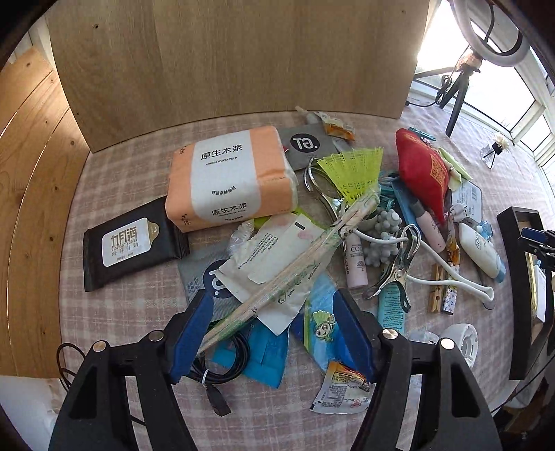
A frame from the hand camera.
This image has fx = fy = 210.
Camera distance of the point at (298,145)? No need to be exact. Its depth is about 250 mm.
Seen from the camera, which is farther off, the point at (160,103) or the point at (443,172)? The more distant is the point at (160,103).
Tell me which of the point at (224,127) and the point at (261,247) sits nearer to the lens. Looks like the point at (261,247).
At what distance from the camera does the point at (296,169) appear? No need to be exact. 237 mm, roughly.
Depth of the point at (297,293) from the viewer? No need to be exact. Maybe 168 mm.
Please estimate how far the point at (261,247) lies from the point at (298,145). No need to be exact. Roughly 149 mm.
